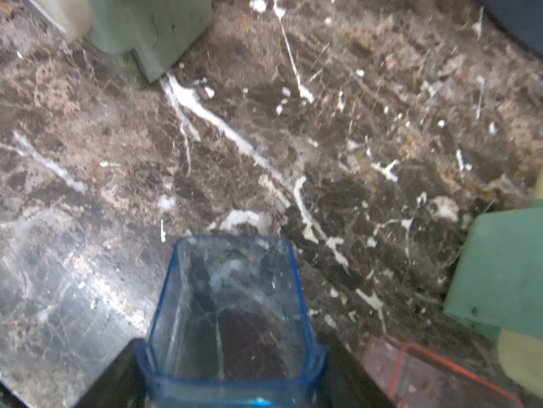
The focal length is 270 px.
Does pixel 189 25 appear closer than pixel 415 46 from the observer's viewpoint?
Yes

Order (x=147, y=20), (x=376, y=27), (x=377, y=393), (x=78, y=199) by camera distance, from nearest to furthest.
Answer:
1. (x=377, y=393)
2. (x=147, y=20)
3. (x=78, y=199)
4. (x=376, y=27)

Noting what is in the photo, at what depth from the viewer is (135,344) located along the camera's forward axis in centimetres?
8.3

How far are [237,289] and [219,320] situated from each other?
15 mm

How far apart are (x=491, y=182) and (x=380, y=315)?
0.092 m

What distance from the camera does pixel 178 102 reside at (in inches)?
5.40

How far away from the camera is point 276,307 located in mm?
131

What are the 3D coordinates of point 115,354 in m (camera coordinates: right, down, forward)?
(-0.072, 0.065, 0.117)

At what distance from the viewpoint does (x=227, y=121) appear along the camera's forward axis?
141 millimetres

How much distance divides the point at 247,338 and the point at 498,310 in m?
0.101

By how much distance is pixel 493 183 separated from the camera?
16.4 centimetres

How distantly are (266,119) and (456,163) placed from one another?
0.344ft

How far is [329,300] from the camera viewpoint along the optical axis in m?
0.139

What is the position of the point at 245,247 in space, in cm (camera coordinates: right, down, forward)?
(-1.4, 2.0, 13.3)

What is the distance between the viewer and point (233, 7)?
0.150 meters

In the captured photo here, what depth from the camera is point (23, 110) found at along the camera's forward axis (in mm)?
121

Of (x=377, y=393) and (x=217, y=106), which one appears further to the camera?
(x=217, y=106)
